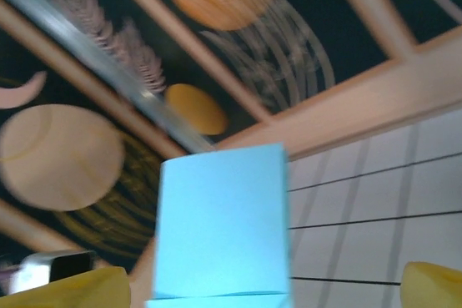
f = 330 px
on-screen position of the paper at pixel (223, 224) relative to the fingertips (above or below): Above.
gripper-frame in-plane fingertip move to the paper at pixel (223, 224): 24 millimetres left / 64 millimetres down.
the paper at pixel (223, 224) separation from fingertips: 130 millimetres.
